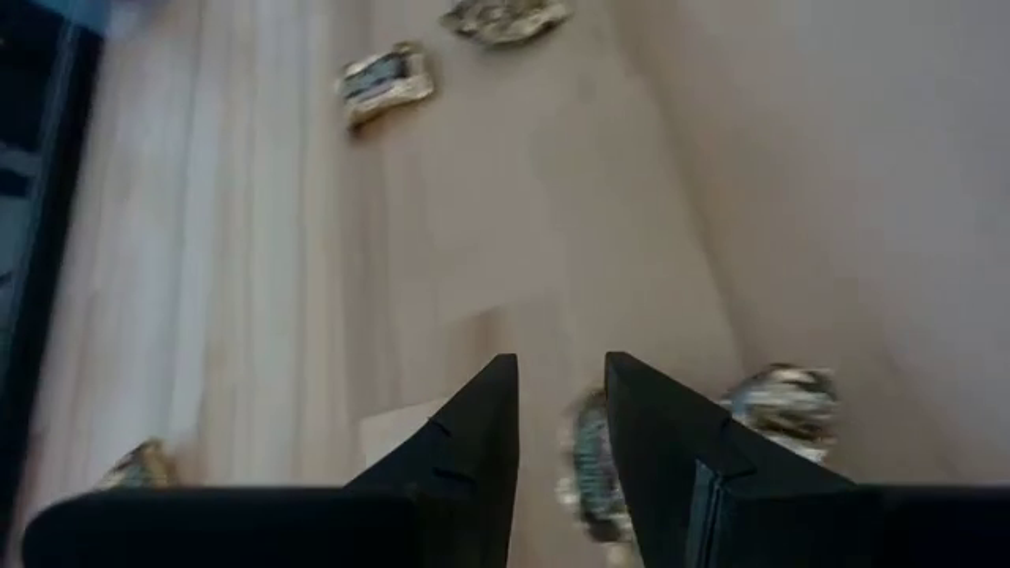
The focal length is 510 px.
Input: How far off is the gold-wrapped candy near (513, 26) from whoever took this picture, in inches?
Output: 7.8 in.
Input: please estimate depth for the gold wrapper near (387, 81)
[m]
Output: 0.222 m.
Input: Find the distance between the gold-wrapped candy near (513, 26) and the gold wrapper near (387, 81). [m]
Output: 0.061 m.
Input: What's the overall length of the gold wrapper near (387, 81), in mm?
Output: 42 mm.
